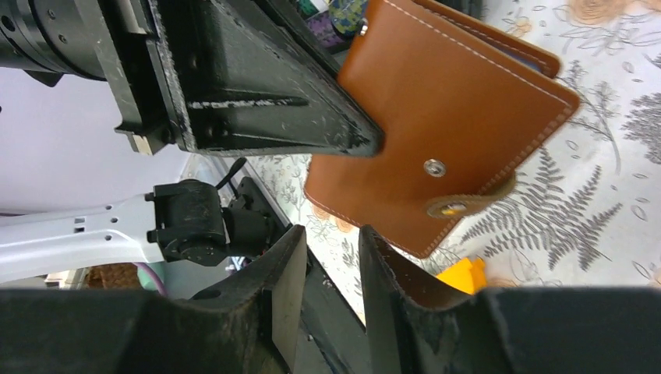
### Measure how far pixel <488, 132> and pixel <478, 28> are from each other.
(A) 108 mm (B) 37 mm (C) 64 mm
B

### Measure how far pixel <165, 165> and pixel <582, 192> are from each other.
(A) 222 mm (B) 319 mm (C) 460 mm (D) 662 mm
D

### Measure how far pixel <601, 70> and pixel <4, 196> are from each other.
(A) 474 mm (B) 1289 mm (C) 2127 mm (D) 781 mm
D

